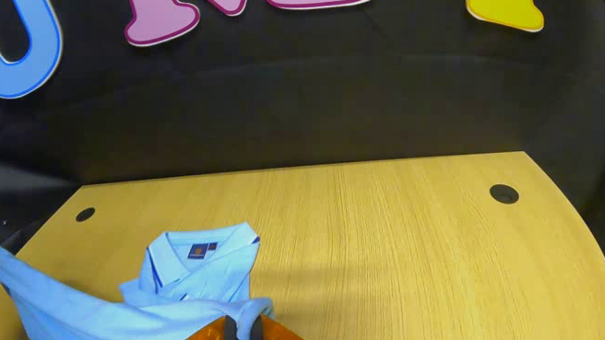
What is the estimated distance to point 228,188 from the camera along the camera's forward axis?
1.747ft

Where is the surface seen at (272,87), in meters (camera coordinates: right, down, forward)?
(-0.041, -0.143, 0.433)

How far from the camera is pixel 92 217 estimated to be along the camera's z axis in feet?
1.631

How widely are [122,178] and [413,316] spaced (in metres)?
0.637

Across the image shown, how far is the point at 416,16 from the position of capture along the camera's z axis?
0.347 meters

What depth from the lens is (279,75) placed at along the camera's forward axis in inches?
16.50

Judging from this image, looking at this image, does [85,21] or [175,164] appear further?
[175,164]

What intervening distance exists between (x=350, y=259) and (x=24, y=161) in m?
0.761

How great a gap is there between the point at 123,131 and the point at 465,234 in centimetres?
59.8

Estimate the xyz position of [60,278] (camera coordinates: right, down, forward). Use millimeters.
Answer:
(-394, 205, 339)

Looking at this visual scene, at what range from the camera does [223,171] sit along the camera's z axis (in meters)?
0.569

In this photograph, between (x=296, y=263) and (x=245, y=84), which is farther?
(x=245, y=84)

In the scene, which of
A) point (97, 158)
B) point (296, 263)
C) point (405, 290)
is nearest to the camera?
point (405, 290)

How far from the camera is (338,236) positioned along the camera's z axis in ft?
1.286

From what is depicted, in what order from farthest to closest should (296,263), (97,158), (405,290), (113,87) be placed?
1. (97,158)
2. (113,87)
3. (296,263)
4. (405,290)

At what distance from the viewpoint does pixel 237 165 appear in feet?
1.823

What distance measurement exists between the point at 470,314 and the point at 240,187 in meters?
0.437

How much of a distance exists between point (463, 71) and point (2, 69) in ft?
2.671

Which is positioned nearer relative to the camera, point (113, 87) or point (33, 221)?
point (113, 87)

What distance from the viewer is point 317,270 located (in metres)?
0.340

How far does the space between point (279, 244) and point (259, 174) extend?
0.681ft

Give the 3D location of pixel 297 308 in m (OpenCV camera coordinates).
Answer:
(0.001, 0.169, 0.291)

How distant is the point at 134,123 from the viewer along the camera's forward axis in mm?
469
